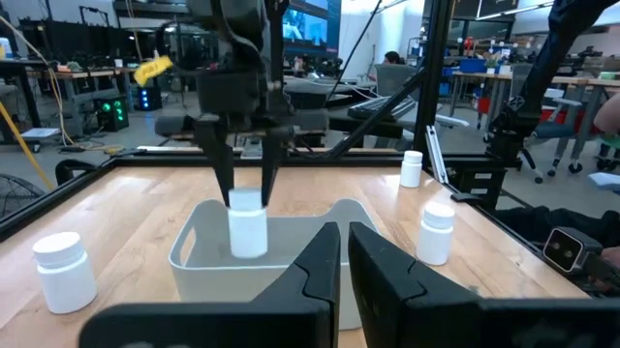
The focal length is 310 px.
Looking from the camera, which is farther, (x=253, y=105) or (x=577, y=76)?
(x=577, y=76)

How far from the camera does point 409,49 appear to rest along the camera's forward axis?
3.502 m

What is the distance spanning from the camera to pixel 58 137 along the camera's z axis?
325.1 cm

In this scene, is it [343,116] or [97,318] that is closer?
[97,318]

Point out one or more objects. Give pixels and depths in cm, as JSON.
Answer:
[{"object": "basket", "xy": [194, 241], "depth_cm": 34.5}]

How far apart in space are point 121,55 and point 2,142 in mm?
1572

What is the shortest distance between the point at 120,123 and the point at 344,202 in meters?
4.051

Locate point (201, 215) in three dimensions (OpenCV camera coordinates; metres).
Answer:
(-0.128, 0.044, 0.358)

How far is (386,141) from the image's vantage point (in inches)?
42.45

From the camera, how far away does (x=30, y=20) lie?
3101 mm

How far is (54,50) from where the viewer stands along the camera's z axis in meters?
3.152

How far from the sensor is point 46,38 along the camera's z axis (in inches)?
121.95

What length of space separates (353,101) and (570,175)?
9.852 ft

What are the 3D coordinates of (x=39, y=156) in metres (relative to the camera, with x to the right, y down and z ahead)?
(-2.458, -0.189, 2.788)

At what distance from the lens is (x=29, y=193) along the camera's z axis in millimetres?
1797

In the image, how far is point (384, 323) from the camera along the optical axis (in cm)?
7.1

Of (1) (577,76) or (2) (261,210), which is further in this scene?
(1) (577,76)

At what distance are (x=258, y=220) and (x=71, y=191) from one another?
431 millimetres
